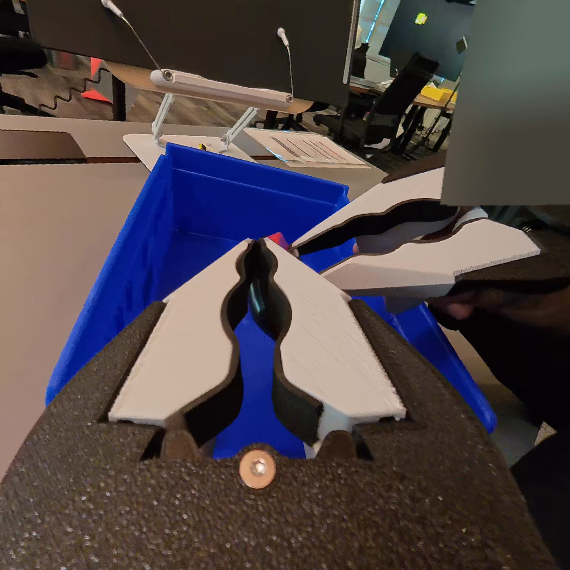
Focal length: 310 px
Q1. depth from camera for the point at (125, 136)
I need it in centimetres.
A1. About 51.7 cm.

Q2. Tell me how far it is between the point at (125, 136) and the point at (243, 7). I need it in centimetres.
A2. ~27.9 cm

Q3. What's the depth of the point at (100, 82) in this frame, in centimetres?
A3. Maybe 197.0 cm.

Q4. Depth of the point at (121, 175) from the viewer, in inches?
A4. About 16.8 in.

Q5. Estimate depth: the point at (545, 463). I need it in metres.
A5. Maybe 0.215 m.

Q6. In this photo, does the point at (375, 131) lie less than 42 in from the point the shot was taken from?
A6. No.

